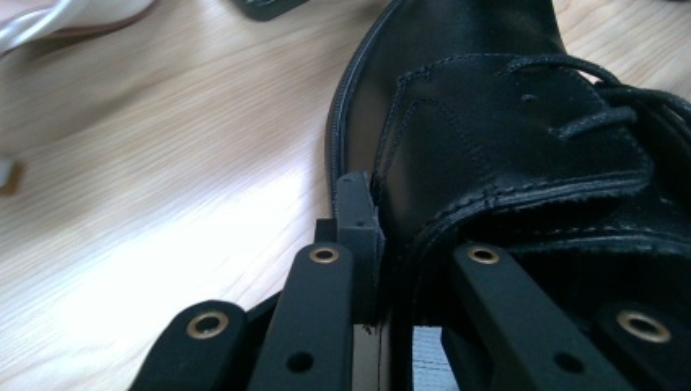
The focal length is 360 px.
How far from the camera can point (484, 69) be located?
111mm

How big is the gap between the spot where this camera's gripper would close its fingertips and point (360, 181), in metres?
0.013

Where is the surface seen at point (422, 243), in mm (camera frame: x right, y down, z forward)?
(17, 11, 80)

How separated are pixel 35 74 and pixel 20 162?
1.91 inches

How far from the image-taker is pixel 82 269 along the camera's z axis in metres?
0.155

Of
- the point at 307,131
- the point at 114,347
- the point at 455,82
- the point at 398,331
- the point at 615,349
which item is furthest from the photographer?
the point at 307,131

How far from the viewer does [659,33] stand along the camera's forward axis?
0.958ft

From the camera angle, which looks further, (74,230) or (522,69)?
(74,230)

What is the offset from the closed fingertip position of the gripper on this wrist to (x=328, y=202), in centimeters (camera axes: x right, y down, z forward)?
(-1.9, 0.2, 6.9)

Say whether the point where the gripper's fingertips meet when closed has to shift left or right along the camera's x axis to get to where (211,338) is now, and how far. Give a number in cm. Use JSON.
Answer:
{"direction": "left", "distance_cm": 3.1}

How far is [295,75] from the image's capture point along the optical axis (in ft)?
0.685

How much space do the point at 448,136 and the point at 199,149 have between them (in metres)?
0.137

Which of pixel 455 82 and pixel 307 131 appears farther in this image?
pixel 307 131

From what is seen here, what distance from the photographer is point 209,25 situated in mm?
208

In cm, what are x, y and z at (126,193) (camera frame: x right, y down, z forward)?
(-10.5, -0.1, 16.9)

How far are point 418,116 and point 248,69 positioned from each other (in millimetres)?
136

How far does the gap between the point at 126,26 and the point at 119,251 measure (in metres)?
0.128

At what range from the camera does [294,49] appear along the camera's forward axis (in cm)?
21.5

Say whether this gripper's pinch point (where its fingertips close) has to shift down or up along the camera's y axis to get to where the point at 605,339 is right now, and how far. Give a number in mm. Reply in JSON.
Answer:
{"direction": "down", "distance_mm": 21}

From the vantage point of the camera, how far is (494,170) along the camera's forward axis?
0.268 feet

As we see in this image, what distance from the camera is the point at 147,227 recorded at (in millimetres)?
166

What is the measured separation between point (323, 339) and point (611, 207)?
0.071 metres

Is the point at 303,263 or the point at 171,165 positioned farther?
the point at 171,165

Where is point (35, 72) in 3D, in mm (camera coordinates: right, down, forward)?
(-158, -63, 179)

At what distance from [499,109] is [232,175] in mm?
133

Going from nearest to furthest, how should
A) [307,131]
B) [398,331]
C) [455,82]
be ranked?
[398,331]
[455,82]
[307,131]

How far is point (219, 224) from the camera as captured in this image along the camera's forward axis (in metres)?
0.173
